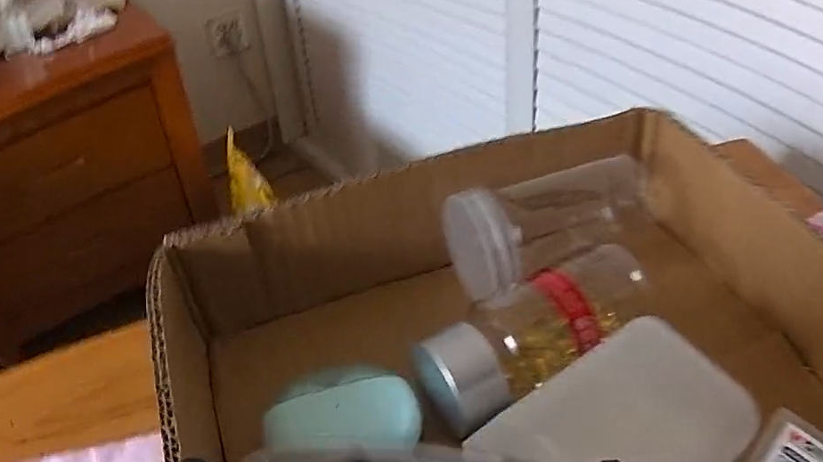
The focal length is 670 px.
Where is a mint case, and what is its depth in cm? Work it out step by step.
Pixel: (345, 414)
Opposite edges: (269, 407), (420, 406)
Apparent span = √((420 - 269)² + (407 - 406)²) = 151 px
Physical span ≈ 5.6 cm
Depth = focal length · physical span / apparent span = 670 · 5.6 / 151 = 24.8 cm
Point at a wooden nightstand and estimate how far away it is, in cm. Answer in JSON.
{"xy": [55, 178], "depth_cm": 88.3}
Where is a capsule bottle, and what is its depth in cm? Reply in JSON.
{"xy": [527, 329], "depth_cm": 23.3}
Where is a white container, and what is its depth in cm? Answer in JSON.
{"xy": [625, 427], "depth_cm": 19.4}
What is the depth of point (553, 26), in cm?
65.6
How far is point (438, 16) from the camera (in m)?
0.87
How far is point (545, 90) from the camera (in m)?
0.72
